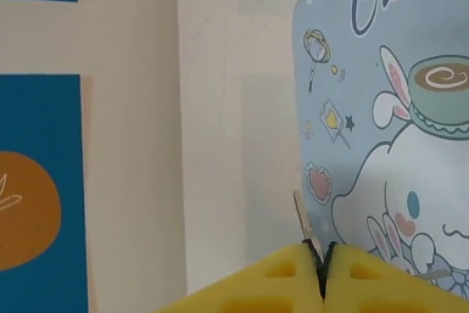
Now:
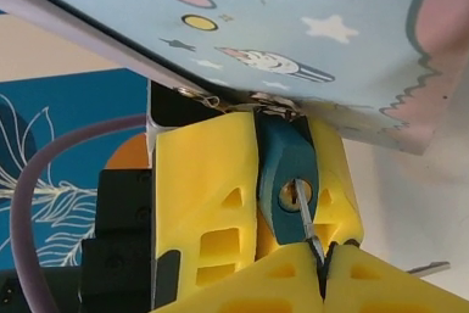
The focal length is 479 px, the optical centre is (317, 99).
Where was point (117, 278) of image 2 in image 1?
out of view
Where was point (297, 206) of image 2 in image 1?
moved
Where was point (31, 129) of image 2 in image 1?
out of view
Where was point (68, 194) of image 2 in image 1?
out of view
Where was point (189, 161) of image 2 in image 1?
out of view
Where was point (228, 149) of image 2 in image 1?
out of view
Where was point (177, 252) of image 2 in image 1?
out of view
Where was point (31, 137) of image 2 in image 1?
out of view
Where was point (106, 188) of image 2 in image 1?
out of view
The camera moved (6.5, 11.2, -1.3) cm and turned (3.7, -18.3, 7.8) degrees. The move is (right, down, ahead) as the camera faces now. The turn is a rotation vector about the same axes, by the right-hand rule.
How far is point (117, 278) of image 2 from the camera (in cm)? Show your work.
In image 1: out of view, so can't triangulate
Estimated depth ≈ 16.0 cm
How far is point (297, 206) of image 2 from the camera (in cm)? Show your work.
In image 1: it moved, so can't triangulate
Estimated depth ≈ 11.5 cm
